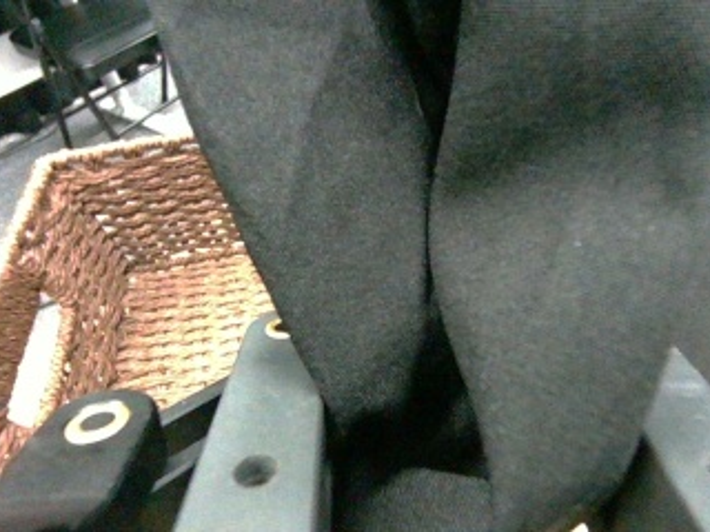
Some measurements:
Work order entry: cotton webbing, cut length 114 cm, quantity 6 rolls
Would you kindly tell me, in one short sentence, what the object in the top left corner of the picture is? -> It looks like a dark folding chair.
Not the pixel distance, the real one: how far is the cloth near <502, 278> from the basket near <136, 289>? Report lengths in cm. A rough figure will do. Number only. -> 38
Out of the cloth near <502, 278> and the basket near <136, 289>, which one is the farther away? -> basket
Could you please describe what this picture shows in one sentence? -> A close-up view from a gripper shows dark grey fabric hanging in front of the camera, with an empty brown woven basket to the left and what looks like a folding chair in the background.
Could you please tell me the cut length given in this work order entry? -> 114 cm
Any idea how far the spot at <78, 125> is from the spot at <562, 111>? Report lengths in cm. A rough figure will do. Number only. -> 204
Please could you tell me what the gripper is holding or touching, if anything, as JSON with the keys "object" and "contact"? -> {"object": "dark grey fabric", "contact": "appears to be held or touched by the gripper"}
